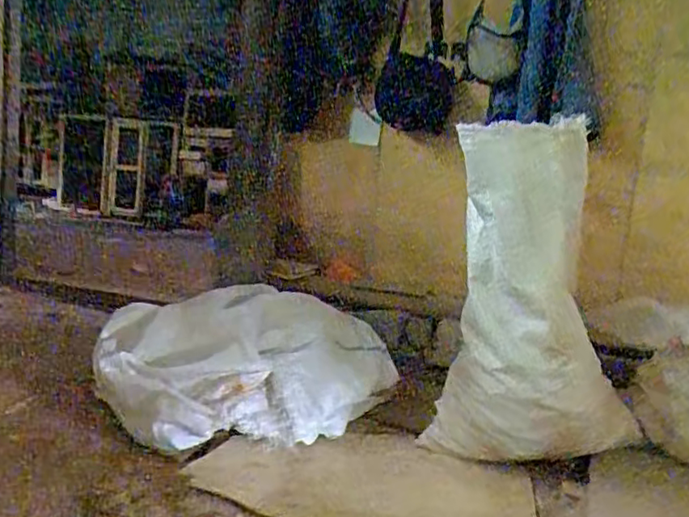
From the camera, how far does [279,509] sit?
1.135m

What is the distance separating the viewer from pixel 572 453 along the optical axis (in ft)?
4.370

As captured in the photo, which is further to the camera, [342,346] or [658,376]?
[342,346]

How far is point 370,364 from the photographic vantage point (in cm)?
159.1

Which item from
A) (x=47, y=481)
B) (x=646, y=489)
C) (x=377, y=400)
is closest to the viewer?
(x=47, y=481)

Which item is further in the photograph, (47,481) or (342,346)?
(342,346)

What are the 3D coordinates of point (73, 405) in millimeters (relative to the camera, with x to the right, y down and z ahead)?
(-590, 320, 1316)

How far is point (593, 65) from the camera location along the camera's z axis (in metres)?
1.257

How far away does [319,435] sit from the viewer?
4.581 feet

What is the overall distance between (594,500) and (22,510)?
1.137m

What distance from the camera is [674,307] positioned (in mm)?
1376

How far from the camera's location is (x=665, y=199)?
4.759ft

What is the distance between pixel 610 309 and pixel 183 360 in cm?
97.9

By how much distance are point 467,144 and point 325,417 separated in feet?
2.287

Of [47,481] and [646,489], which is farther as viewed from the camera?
[646,489]

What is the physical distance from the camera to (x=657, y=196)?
145.4cm

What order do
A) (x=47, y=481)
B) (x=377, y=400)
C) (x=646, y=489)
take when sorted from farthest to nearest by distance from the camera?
(x=377, y=400) → (x=646, y=489) → (x=47, y=481)

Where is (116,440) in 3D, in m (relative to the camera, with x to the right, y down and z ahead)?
(-0.496, 0.396, 1.310)

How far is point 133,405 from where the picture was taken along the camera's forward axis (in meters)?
1.314

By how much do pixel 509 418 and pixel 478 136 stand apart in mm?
633

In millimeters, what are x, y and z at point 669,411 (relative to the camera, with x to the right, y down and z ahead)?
(707, 333, 1310)

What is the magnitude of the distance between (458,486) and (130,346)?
797mm

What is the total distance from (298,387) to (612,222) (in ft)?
2.726
